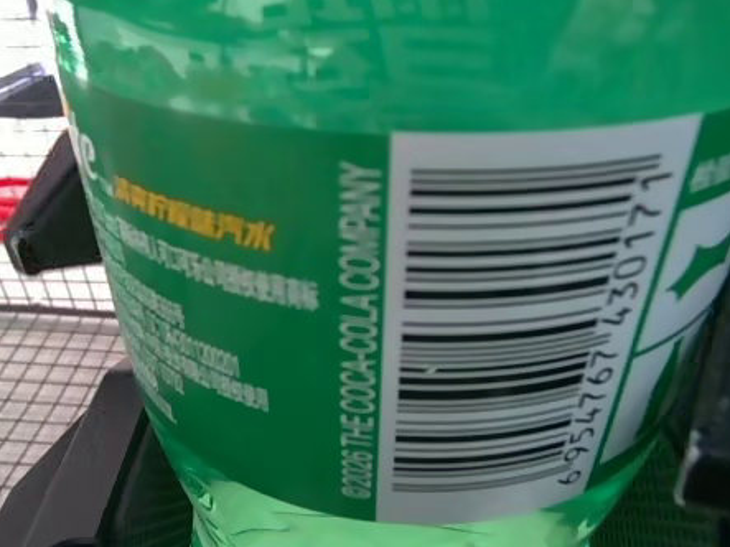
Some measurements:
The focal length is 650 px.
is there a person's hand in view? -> no, there's no hand visible
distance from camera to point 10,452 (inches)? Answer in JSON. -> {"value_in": 11.1}
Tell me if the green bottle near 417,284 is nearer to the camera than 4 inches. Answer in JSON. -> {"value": true}
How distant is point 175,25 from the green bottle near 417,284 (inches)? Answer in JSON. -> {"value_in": 1.0}
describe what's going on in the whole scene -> a green see-through soda bottle fills most of the view, with a green label showing a white barcode panel, chinese text and a coca-cola company copyright line. dark gripper-like parts sit around its sides. behind it on the left there's a pale surface with a grid pattern and a bit of something red.
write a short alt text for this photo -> a close-up of a green plastic drink bottle with a barcode on its label, held between dark gripper parts.
